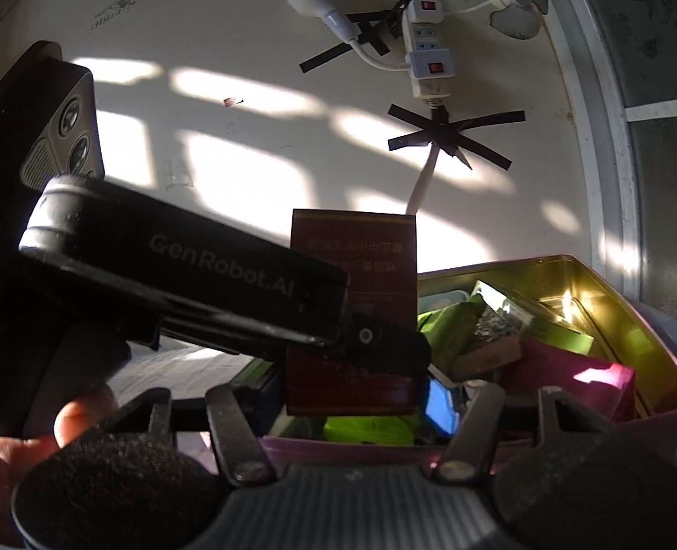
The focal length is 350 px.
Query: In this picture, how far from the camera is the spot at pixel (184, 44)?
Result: From the viewpoint of this photo, the spot at pixel (184, 44) is 18.0in away.
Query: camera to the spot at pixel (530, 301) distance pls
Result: The spot at pixel (530, 301) is at a depth of 14.5in.
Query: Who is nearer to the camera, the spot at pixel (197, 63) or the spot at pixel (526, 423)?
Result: For the spot at pixel (197, 63) versus the spot at pixel (526, 423), closer to the camera is the spot at pixel (526, 423).
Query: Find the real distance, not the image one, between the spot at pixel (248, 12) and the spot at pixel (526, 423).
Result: A straight line from the spot at pixel (248, 12) to the spot at pixel (526, 423) would be 24.9in long.
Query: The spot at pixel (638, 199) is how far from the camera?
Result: The distance from the camera to the spot at pixel (638, 199) comes out to 15.2in.
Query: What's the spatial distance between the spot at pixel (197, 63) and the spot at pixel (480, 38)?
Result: The segment joining the spot at pixel (197, 63) and the spot at pixel (480, 38) has a length of 18.2in.
